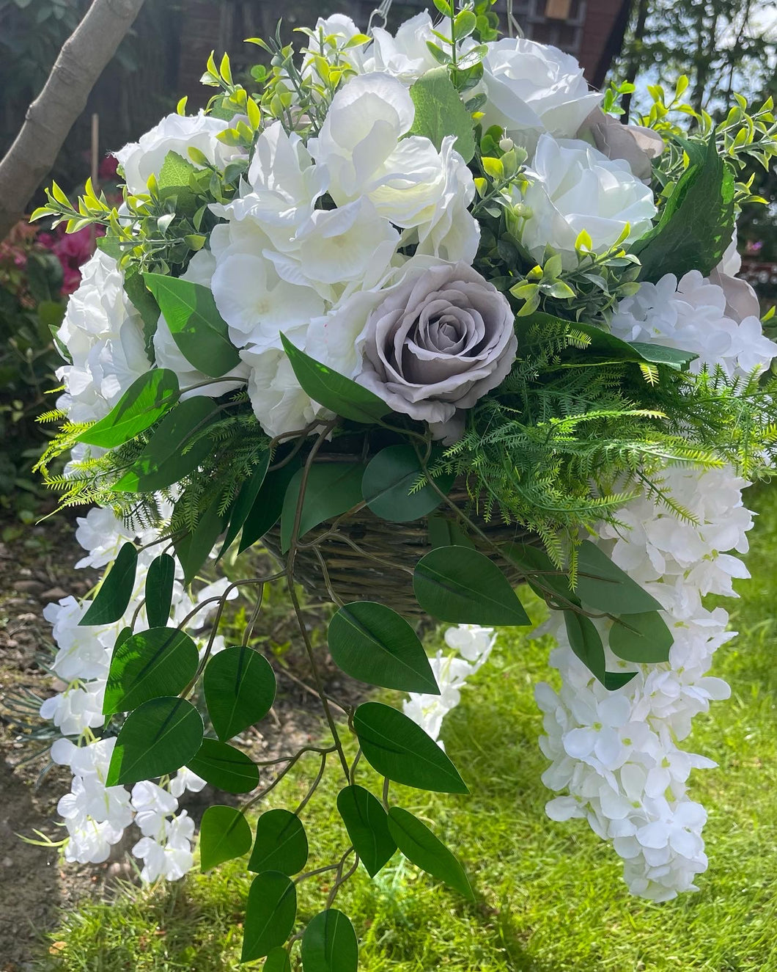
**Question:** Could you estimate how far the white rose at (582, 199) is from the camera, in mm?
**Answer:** That's 770 mm.

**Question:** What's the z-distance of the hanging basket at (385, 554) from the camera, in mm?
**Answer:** Somewhere near 833 mm.

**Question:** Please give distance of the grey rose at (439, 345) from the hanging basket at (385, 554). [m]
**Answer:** approx 0.180 m

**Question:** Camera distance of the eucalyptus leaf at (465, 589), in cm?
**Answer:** About 72.8 cm from the camera.

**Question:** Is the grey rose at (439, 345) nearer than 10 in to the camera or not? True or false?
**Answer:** false

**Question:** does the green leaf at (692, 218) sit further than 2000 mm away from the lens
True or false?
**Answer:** false

